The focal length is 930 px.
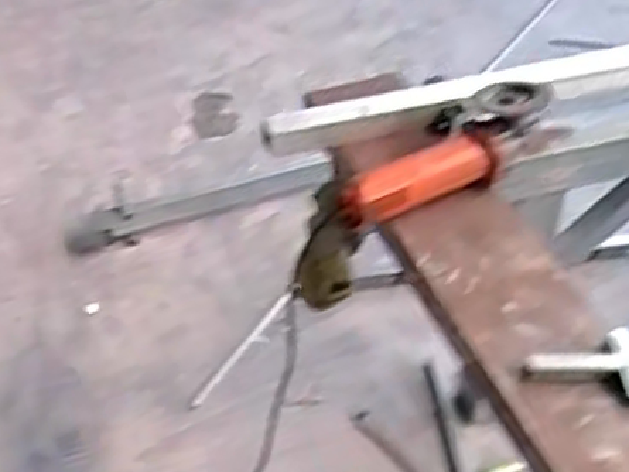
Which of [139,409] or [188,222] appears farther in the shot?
[188,222]

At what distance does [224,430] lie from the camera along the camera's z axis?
1.671 m

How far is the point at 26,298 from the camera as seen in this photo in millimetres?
1833

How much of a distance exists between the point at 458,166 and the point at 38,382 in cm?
99.5

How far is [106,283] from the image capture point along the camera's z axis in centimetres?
192.3

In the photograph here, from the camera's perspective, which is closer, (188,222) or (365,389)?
(365,389)

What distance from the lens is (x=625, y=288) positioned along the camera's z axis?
1960 mm

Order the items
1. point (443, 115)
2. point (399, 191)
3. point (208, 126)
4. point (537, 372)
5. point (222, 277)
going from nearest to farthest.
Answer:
point (537, 372) → point (399, 191) → point (443, 115) → point (222, 277) → point (208, 126)

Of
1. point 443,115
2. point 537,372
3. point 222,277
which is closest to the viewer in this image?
point 537,372

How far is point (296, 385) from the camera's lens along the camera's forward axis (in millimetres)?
1706

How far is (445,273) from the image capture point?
1.052 metres

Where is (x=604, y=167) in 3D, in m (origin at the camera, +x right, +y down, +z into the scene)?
(0.410, -0.099, 1.367)

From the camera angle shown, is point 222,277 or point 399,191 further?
point 222,277

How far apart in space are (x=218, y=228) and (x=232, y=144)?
284mm

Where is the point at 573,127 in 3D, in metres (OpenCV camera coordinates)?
(0.352, -0.149, 1.307)

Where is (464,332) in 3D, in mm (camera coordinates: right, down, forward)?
(154, 100, 991)

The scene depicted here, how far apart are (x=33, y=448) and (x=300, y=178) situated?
2.700 ft

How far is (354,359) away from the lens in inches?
70.10

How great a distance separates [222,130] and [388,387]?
2.633 feet

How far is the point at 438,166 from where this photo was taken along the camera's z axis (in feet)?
3.659

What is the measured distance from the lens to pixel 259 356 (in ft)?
5.814

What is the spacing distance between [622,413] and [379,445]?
0.775 meters

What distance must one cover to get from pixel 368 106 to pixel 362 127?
0.093 feet
